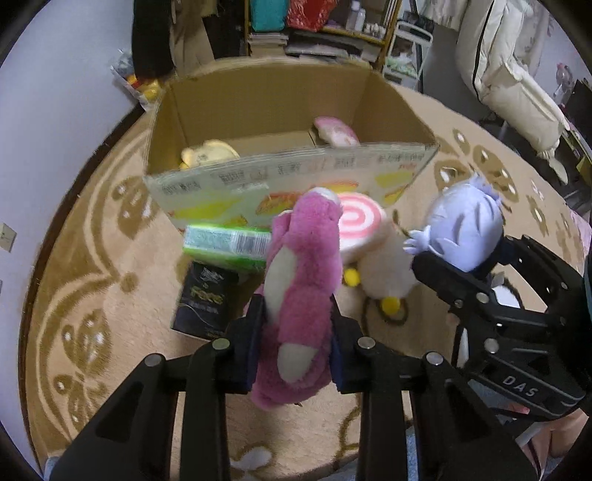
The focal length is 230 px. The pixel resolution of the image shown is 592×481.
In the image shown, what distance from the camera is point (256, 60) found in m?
0.447

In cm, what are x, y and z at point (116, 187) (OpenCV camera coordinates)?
(-25.4, -7.8, 25.1)

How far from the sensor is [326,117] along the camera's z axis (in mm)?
278

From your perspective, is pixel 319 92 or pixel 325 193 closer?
pixel 325 193

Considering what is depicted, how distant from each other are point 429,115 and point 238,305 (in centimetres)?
52.8

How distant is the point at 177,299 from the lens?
193 millimetres

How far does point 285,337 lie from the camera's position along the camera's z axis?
0.092 metres

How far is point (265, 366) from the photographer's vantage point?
3.67 inches

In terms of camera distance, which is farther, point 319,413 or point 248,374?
point 319,413

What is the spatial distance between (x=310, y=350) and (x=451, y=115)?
64.5 cm

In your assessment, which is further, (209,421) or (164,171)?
(164,171)

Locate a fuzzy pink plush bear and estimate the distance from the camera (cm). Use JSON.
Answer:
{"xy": [301, 295], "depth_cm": 10.3}

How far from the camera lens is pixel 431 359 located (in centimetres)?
6.3

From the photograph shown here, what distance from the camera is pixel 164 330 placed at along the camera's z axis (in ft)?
0.584

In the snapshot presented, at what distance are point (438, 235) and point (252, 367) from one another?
11.3 cm

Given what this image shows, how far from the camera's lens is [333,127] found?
0.876 feet

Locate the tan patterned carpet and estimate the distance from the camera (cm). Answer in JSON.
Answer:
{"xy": [111, 295], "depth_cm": 18.7}

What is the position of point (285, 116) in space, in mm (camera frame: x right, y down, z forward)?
(-10, -161, 264)

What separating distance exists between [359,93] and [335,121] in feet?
0.176
